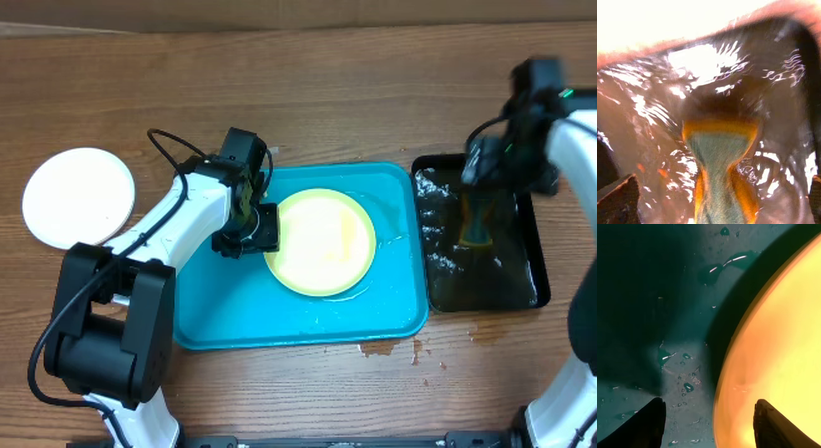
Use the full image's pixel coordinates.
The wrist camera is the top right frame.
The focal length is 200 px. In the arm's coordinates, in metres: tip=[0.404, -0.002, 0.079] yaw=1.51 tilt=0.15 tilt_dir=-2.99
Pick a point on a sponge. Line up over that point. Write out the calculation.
Sponge: pixel (719, 149)
Spot straight below the gripper: (725, 143)
Gap right in the picture ≈ -0.004 m
Gap up in the picture ≈ -0.004 m
Picture right, in the arm's axes = (cos(yaw), sin(yaw)) = (cos(1.51), sin(1.51)) = (0.061, 0.998)
Picture up, in the arm's axes = (-sin(yaw), cos(yaw)) = (-0.998, 0.061)
Move = gap right · picture right + gap up · picture up = -0.004 · (0.061, 0.998) + (-0.004) · (-0.998, 0.061) = (0.004, -0.004) m
New position = tip + move = (0.404, -0.002) + (0.004, -0.004) = (0.408, -0.006) m
Distance to move = √(0.004² + (-0.004)²) = 0.006 m
Already lined up (within 0.02 m)? 0.006 < 0.02, so yes
